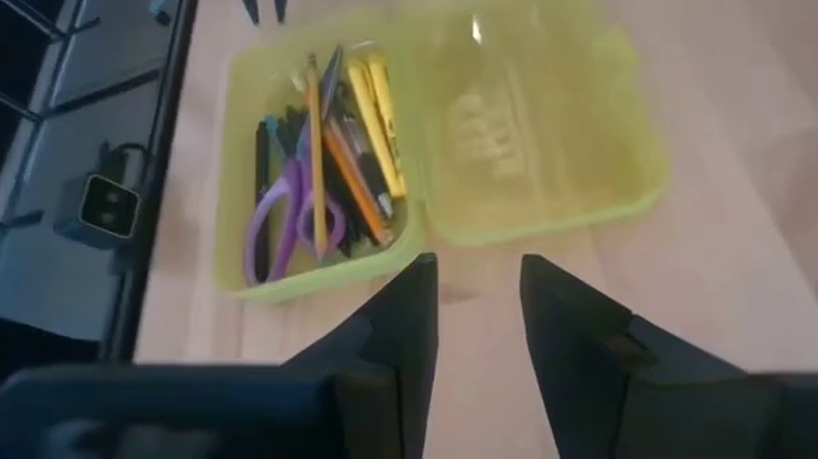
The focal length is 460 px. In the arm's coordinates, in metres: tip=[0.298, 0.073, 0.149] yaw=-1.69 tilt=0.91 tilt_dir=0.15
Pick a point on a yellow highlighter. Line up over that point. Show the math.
Yellow highlighter: pixel (360, 87)
Spot straight below the gripper: (547, 375)
Gap right in the image ≈ -0.115 m
Gap up in the image ≈ 0.215 m
Image right, in the arm's axes = (cos(yaw), sin(yaw)) = (cos(-1.69), sin(-1.69)) = (-0.119, -0.993)
Image up, in the arm's axes = (-sin(yaw), cos(yaw)) = (0.993, -0.119)
Move = gap right · image right + gap up · image up = -0.115 · (-0.119, -0.993) + 0.215 · (0.993, -0.119) = (0.227, 0.089) m
Goal = tip + move = (0.298, 0.073) + (0.227, 0.089) = (0.525, 0.162) m
Distance to move = √(0.227² + 0.089²) = 0.244 m
Lined up before moving (within 0.02 m)? 0.244 ≥ 0.02, so no
